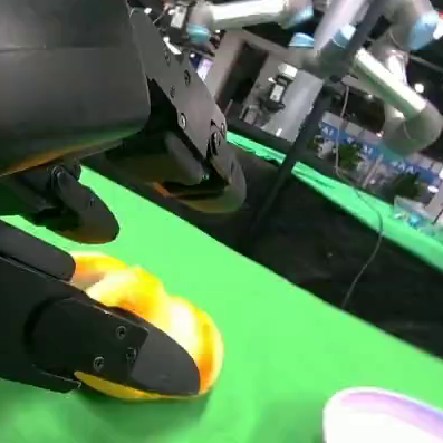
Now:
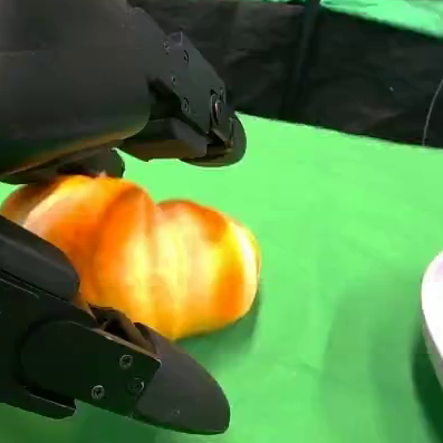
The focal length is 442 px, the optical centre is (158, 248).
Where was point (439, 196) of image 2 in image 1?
[348, 352]
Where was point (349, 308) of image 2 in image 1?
[272, 413]
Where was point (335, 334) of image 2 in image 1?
[259, 428]
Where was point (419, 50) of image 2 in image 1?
[355, 233]
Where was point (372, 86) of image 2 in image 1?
[314, 247]
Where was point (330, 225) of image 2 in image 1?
[267, 349]
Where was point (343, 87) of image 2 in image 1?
[292, 240]
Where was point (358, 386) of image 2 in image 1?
out of view
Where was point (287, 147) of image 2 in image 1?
[243, 278]
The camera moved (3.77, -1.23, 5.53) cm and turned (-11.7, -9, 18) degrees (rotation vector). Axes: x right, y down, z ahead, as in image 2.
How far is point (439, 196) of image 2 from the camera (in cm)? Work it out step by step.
Same point in image 1: (348, 352)
Lens distortion: small
With the camera's turn undone = (348, 352) rotated by (11.7, 9, -18) degrees = (444, 187)
Parallax in y = 187 − 196 = -9 px, too small to triangulate
Depth ≈ 30.1 cm
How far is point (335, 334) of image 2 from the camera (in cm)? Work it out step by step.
Same point in image 1: (259, 428)
Lens distortion: small
With the camera's turn undone = (259, 428) rotated by (11.7, 9, -18) degrees = (365, 288)
Parallax in y = 288 − 334 = -46 px
Pixels from centre = 288 − 248 = 40 px
Depth = (focal length × move down − pixels from centre × move ahead) ÷ parallax = (442 × (-1.23) − 40 × 5.53) ÷ (-46) = (-543.66 − 221.2) ÷ (-46) = -764.86 ÷ (-46) = 16.6 cm
